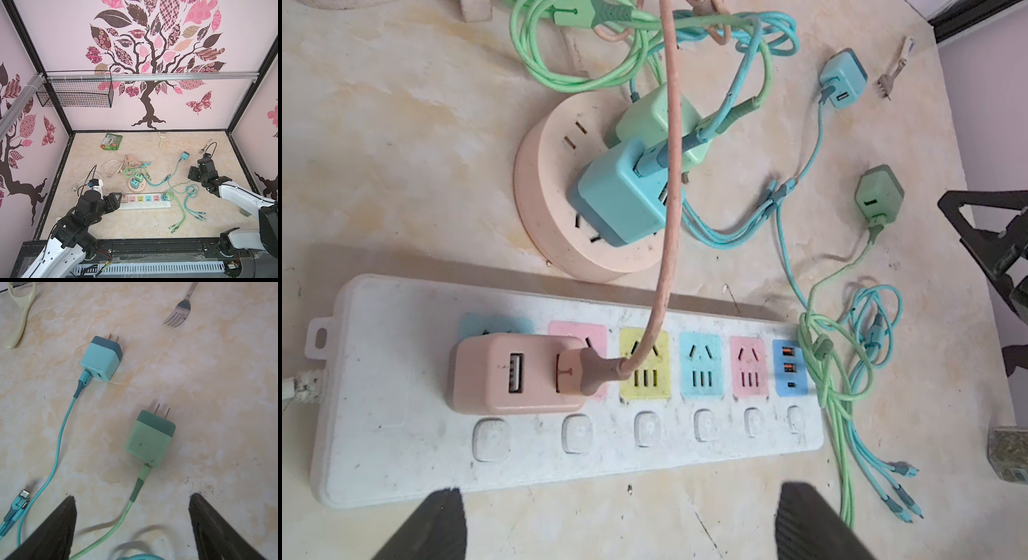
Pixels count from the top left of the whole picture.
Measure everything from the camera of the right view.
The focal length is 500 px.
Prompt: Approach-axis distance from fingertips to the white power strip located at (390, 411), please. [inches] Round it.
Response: In the gripper's forward direction, the gap from the tips to the white power strip located at (390, 411) measures 3 inches.

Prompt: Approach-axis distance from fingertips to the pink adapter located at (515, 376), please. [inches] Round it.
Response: In the gripper's forward direction, the gap from the tips to the pink adapter located at (515, 376) measures 3 inches.

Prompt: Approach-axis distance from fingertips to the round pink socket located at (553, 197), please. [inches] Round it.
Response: In the gripper's forward direction, the gap from the tips to the round pink socket located at (553, 197) measures 7 inches.

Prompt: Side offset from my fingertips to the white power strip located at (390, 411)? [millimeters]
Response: With respect to the gripper tips, the lateral displacement of the white power strip located at (390, 411) is 84 millimeters left.

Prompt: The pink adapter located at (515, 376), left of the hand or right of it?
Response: From the hand's current position, the pink adapter located at (515, 376) is to the left.

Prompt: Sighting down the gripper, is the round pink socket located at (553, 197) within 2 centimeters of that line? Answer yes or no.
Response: No.

